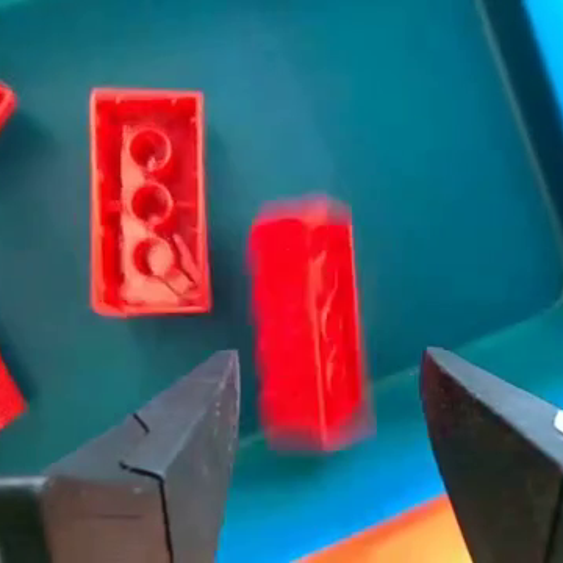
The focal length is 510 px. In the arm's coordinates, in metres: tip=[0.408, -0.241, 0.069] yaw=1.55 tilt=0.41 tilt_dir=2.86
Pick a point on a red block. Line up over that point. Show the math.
Red block: pixel (308, 319)
Where the gripper would land: (311, 356)
Error right in the picture ≈ -0.001 m
Error up in the picture ≈ 0.010 m
Picture right, in the arm's axes = (cos(yaw), sin(yaw)) = (cos(1.55), sin(1.55)) = (0.021, 1.000)
Picture up, in the arm's axes = (-sin(yaw), cos(yaw)) = (-1.000, 0.021)
Move = error right × picture right + error up × picture up = -0.001 × (0.021, 1.000) + 0.010 × (-1.000, 0.021) = (-0.010, -0.001) m
New position = tip + move = (0.408, -0.241) + (-0.010, -0.001) = (0.398, -0.242) m
Length of the move = √((-0.010)² + (-0.001)²) = 0.010 m
Lined up before the move (within 0.02 m)? 0.010 < 0.02, so yes
